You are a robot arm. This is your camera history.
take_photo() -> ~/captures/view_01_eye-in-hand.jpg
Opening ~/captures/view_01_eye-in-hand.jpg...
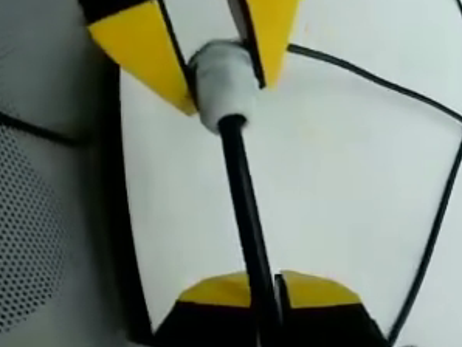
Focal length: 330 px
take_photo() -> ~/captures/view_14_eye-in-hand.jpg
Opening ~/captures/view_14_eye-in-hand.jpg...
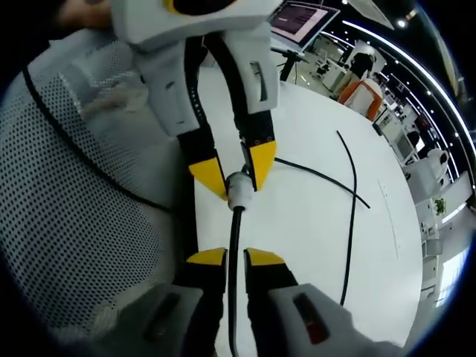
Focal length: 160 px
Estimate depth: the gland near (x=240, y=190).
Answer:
It's roughly 11.9 centimetres from the lens.
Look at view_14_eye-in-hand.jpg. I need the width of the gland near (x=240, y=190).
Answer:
It's about 2.0 centimetres across.
